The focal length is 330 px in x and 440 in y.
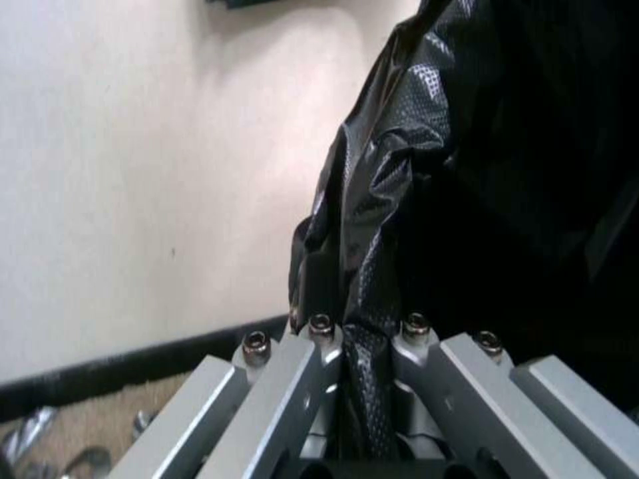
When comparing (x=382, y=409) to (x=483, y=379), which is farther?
(x=382, y=409)

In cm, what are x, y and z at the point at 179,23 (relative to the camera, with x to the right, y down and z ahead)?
(-13.7, -15.9, 31.4)

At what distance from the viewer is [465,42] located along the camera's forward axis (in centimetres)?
13.0

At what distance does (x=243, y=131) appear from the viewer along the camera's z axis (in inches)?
14.76

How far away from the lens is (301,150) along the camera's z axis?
15.85 inches

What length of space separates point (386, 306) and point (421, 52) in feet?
0.253

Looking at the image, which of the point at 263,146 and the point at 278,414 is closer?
the point at 278,414

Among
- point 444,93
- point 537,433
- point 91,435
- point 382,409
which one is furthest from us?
point 91,435

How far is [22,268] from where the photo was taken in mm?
377

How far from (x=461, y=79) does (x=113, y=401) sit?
0.538 m

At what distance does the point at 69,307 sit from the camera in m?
0.413

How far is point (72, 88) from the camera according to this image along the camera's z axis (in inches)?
12.39

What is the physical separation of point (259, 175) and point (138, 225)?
151 mm

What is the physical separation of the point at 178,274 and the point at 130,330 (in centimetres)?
9.8

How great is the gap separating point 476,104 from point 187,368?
0.488 m

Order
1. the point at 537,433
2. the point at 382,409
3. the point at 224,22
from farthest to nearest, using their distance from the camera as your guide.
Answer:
the point at 224,22, the point at 382,409, the point at 537,433

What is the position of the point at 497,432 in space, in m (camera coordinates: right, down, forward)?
(0.037, 0.030, 0.068)

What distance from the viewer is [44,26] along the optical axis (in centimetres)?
29.0

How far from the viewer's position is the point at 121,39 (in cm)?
30.8

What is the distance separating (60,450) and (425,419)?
1.702ft

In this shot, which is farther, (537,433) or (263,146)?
(263,146)

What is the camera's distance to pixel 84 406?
46.1 cm

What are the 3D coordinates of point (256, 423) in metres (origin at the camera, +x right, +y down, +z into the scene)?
(-0.014, 0.030, 0.071)
